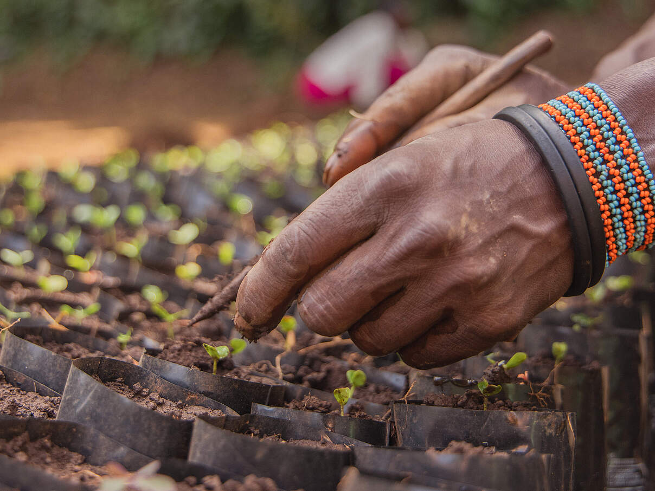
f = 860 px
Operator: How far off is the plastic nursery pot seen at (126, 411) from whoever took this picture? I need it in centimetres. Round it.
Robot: 27 centimetres.
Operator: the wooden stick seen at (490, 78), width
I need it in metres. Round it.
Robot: 0.01 metres.
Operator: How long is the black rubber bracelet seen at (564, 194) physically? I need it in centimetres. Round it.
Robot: 7 centimetres.
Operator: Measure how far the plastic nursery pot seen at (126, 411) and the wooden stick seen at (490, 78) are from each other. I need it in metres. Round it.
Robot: 0.22 metres.
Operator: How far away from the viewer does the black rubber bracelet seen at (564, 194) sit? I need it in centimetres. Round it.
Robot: 31 centimetres.
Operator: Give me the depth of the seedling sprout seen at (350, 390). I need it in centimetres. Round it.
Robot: 31 centimetres.
